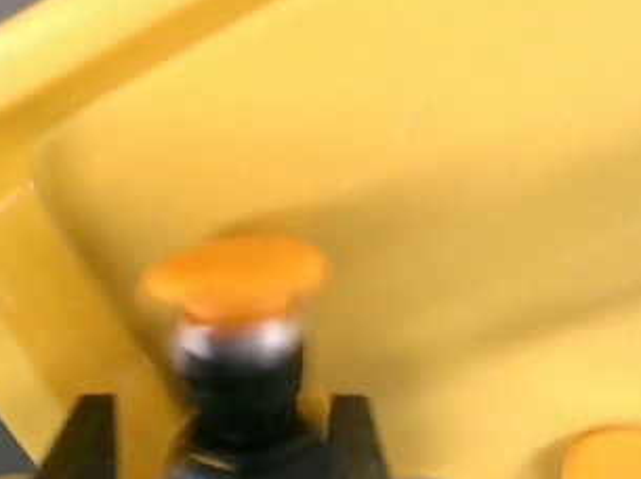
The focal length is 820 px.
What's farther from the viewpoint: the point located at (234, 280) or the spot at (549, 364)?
the spot at (549, 364)
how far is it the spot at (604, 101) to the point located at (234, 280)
4 in
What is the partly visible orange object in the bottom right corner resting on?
The yellow tray
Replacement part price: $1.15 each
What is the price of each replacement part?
Each replacement part costs $1.15.
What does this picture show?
A blurry close-up of a black gripper part with an orange tip above a yellow tray, with part of another orange object at the bottom right.
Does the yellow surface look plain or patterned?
Plain, with some shadows
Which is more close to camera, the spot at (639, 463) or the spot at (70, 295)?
the spot at (70, 295)
